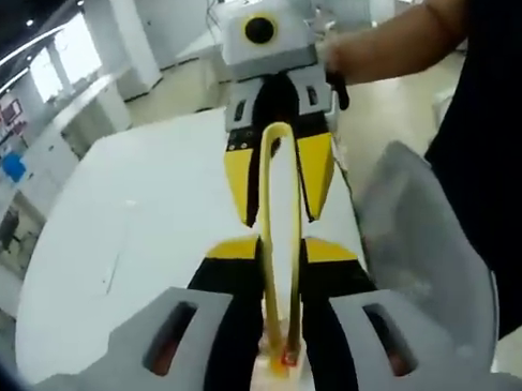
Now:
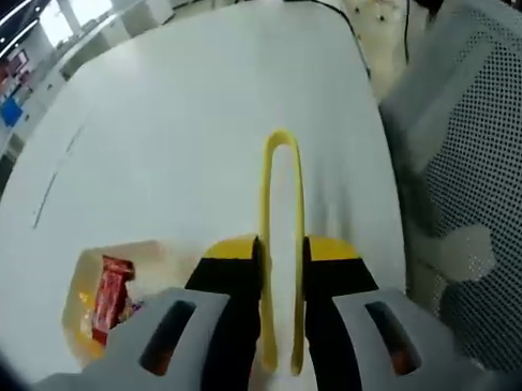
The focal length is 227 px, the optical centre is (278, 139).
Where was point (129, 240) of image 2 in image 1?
hidden
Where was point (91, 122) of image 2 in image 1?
[146, 212]
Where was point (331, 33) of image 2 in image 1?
hidden
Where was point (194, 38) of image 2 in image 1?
[217, 143]
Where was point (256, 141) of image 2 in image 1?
[289, 231]
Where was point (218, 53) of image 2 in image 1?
hidden
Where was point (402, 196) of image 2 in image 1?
[365, 249]
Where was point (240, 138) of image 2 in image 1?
[279, 230]
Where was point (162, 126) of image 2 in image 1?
[223, 222]
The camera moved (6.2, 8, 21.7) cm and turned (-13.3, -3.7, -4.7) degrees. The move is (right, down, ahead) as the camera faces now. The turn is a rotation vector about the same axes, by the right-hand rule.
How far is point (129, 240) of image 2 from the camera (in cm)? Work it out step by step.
In image 1: hidden, so can't triangulate
Depth ~ 18.6 cm
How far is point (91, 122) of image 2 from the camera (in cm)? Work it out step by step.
In image 1: (146, 212)
Lens distortion: too large to triangulate
Depth ~ 36.6 cm
